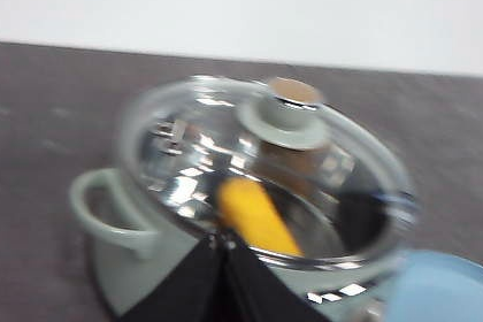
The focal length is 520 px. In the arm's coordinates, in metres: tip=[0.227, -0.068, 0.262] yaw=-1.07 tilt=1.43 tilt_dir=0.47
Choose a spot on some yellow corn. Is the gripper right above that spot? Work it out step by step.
Yellow corn: pixel (255, 214)
Spot straight below the gripper: below the picture
Error right in the picture ~ 0.067 m
Error up in the picture ~ 0.249 m
Picture right, in the arm's axes = (cos(yaw), sin(yaw)) = (cos(-1.07), sin(-1.07)) = (0.480, -0.877)
Picture up, in the arm's axes = (-sin(yaw), cos(yaw)) = (0.877, 0.480)
Move = error right * picture right + error up * picture up = 0.067 * (0.480, -0.877) + 0.249 * (0.877, 0.480) = (0.251, 0.061) m
New position = tip + move = (0.227, -0.068) + (0.251, 0.061) = (0.478, -0.007) m
Length of the move = sqrt(0.251**2 + 0.061**2) = 0.258 m
Lined up (within 0.02 m)? 0.258 >= 0.02, so no
